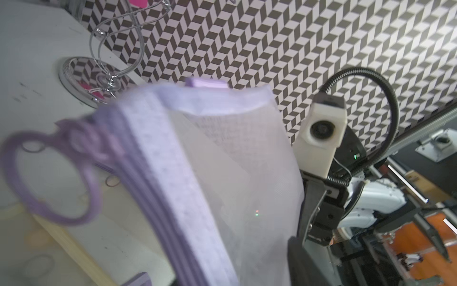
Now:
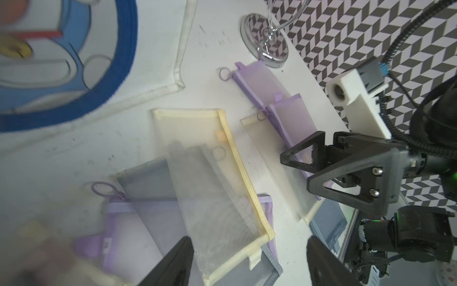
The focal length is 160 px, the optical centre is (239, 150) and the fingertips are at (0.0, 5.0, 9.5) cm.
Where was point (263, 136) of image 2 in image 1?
[123, 204]
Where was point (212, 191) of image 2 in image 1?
out of view
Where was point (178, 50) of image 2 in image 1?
out of view
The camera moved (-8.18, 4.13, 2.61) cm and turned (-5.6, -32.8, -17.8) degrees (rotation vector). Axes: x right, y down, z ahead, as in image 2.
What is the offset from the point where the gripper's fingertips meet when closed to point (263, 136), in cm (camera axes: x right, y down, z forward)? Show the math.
Same point in image 1: (123, 204)
Lens distortion: small
With the camera's turn undone = (123, 204) rotated by (5.6, 32.8, 17.8) degrees = (224, 161)
Shift in x = 224 - 263 = -39 px
Pixels from centre = 224 - 239 = -15 px
Depth = (focal length * move right - pixels from centre * move ahead) / shift = (160 * (-8.18) - (-15) * 2.61) / (-39) = (-1308.8 - (-39.15)) / (-39) = -1269.65 / (-39) = 32.6 cm
Right of the camera = (x - centre x) * depth / focal length = (263 - 239) * 32.6 / 160 = 4.9 cm
Down from the camera = (y - centre y) * depth / focal length = (136 - 150) * 32.6 / 160 = -2.9 cm
From the fingertips = (right, down, depth) - fingertips = (4.9, -2.9, 32.6) - (0.0, 5.0, 9.5) = (4.9, -7.9, 23.1) cm
Would closing now pinch that exact spot? no
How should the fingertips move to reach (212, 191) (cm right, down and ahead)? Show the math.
Same point in image 1: out of view, so can't triangulate
Estimated depth ~ 23.9 cm
Right of the camera ~ -4.0 cm
Down from the camera ~ 5.8 cm
From the fingertips = (right, down, depth) - fingertips = (-4.0, 5.8, 23.9) - (0.0, 5.0, 9.5) = (-4.0, 0.8, 14.4) cm
Would closing now pinch that exact spot? no
